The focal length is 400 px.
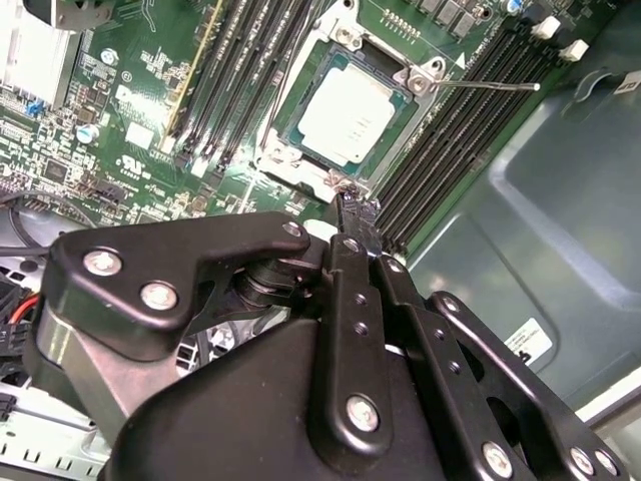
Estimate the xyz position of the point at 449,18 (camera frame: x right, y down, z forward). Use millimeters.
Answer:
(64, -107, 192)

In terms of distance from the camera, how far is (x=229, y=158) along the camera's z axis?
230mm

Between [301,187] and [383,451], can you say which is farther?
[301,187]

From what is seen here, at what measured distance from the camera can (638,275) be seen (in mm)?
141

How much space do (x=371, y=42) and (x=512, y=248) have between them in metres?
0.124

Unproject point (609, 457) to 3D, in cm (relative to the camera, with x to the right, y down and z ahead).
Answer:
(6.5, 4.9, 8.8)

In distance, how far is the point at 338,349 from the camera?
76 millimetres

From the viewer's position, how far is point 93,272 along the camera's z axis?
2.67 inches

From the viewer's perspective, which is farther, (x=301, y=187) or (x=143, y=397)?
(x=301, y=187)

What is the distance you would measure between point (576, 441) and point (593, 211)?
0.381ft

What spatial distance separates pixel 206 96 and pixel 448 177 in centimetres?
14.7

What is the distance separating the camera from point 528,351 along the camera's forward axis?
163mm

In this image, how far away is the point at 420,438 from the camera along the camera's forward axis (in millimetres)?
73

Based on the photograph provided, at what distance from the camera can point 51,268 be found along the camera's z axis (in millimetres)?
68

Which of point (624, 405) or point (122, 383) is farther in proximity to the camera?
point (624, 405)

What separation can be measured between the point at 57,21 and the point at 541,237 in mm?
214

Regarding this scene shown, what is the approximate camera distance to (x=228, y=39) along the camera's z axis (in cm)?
19.7

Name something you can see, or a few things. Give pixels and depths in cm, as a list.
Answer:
- cpu cover (348,113): 21.3 cm
- thin locking lever (491,84): 21.2 cm
